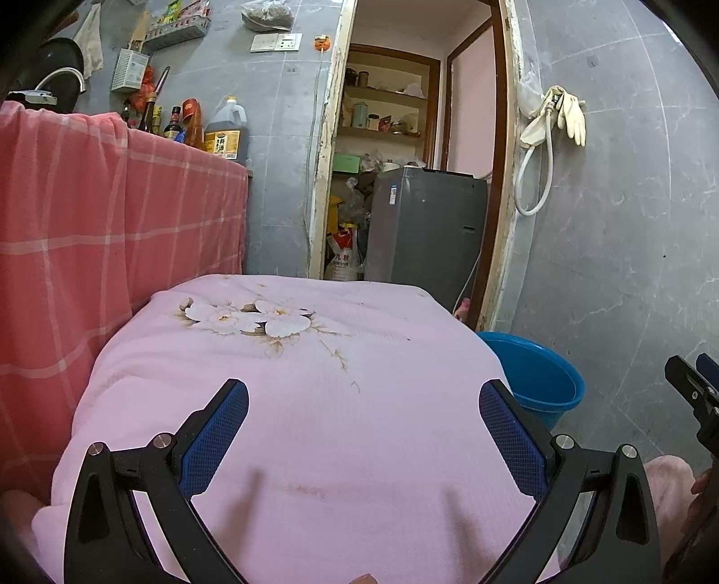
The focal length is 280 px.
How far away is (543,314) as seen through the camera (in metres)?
0.88

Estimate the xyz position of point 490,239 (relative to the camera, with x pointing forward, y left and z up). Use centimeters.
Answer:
(102.5, -53.4, 26.1)

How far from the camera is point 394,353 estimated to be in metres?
0.27

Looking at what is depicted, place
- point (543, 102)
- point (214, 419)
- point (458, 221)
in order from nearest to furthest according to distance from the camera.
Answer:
1. point (214, 419)
2. point (543, 102)
3. point (458, 221)

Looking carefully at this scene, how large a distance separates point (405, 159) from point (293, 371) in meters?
2.21

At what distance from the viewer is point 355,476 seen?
0.14 meters

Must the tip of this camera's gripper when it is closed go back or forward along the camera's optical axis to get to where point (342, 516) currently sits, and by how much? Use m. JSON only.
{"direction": "back", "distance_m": 0.019}

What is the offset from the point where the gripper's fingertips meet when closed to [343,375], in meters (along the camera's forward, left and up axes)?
(0.095, 0.014, -0.026)

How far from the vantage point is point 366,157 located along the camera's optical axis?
189.8 cm

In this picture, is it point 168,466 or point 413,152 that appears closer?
point 168,466

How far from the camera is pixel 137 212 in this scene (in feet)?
0.83

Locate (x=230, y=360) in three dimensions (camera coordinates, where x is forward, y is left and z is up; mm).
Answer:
(222, 116, -52)

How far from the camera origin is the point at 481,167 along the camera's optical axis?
1357 mm

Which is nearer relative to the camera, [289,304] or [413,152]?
[289,304]

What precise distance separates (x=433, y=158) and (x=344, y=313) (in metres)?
2.01

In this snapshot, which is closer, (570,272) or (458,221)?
(570,272)

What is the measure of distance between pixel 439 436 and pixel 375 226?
149.0cm

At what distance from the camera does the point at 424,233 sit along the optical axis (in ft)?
4.20

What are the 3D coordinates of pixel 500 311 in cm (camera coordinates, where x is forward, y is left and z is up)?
(105.2, -58.5, -3.4)

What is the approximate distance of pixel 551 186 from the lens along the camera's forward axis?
796 mm

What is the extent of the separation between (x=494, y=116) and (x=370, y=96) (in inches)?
43.83

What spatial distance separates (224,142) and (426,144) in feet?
5.72

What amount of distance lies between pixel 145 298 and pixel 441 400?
0.42 meters

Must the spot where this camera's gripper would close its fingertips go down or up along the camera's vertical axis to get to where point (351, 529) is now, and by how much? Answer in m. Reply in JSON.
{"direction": "down", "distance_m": 0.080}

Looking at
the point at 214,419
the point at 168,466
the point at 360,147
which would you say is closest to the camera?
the point at 168,466

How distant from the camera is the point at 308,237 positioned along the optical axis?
2.830ft

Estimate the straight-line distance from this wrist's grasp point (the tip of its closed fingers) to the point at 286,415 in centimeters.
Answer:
8.3
